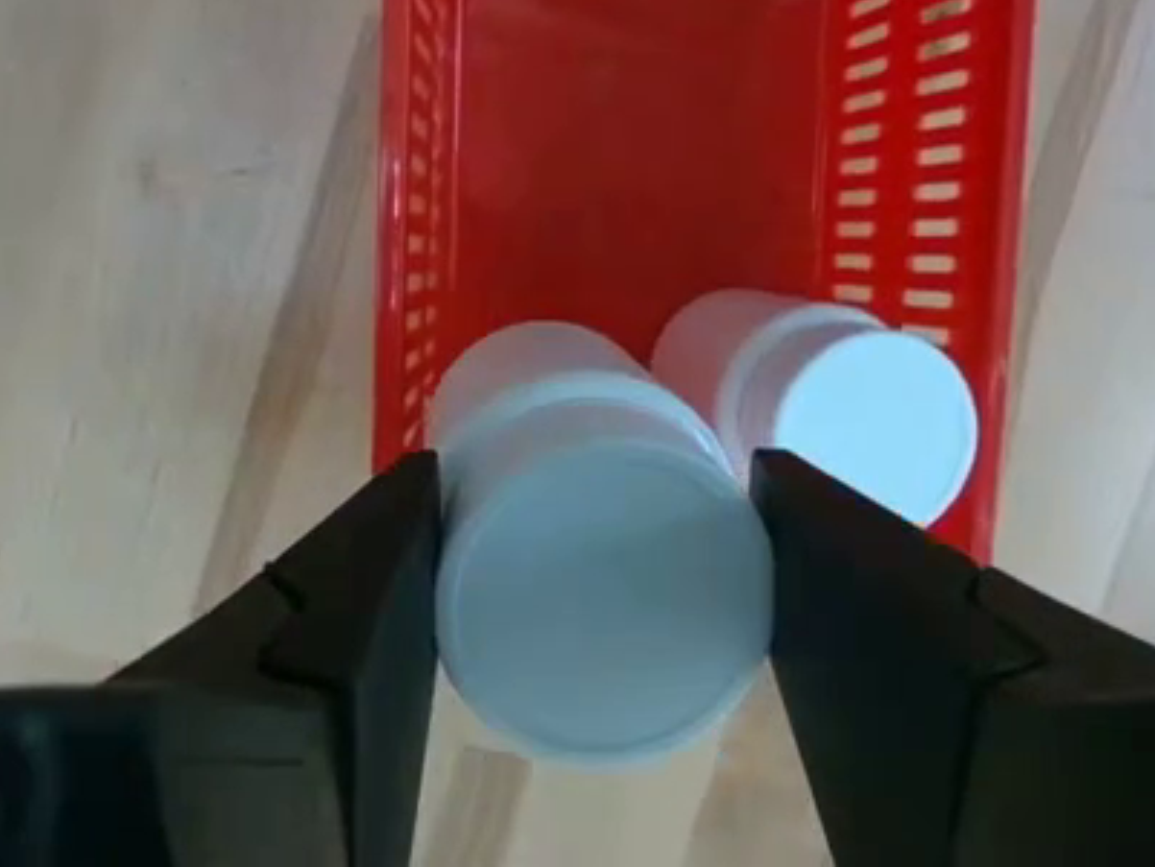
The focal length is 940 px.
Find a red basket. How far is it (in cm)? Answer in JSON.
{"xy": [709, 12], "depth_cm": 21.1}
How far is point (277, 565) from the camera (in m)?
0.08
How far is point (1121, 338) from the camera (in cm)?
23.8
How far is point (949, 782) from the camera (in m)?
0.07
